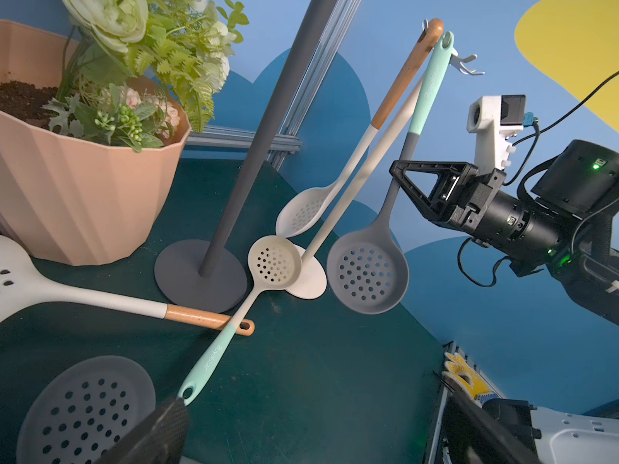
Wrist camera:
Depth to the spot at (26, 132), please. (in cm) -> 20.5 centimeters.
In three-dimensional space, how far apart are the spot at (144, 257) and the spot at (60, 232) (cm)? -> 10.7 centimeters.
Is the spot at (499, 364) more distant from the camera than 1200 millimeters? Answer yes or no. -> No.
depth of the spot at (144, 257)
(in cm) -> 37.6 centimeters.
